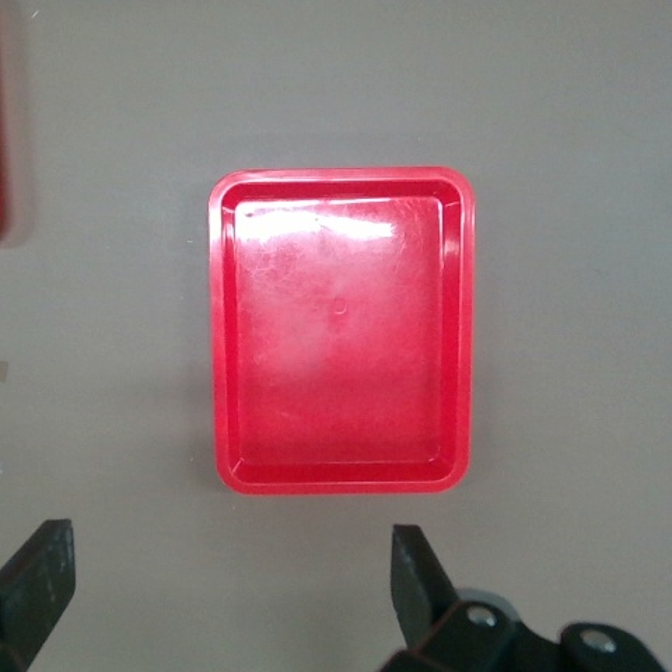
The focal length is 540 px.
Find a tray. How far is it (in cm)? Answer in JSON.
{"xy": [343, 265], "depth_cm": 56.8}
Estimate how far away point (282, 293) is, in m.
0.572
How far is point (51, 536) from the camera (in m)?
0.137
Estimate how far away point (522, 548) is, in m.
0.600
